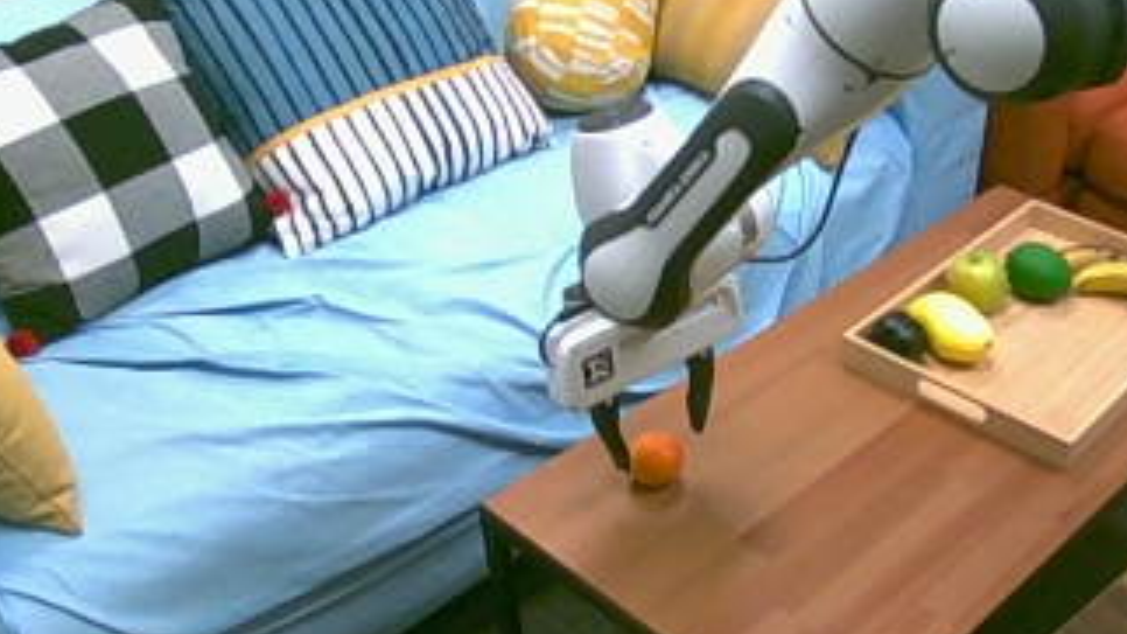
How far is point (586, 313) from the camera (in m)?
1.215
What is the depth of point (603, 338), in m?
1.222
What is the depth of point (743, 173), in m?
0.979
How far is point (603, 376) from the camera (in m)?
1.239
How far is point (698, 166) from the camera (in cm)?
99.2
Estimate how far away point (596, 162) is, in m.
1.139
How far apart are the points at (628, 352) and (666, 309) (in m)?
0.187
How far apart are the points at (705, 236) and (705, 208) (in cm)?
2.3
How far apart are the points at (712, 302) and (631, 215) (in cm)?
26.2
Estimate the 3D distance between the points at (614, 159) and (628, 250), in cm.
11.9
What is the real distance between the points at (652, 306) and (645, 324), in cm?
2.4
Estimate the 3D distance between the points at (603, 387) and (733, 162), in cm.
33.5
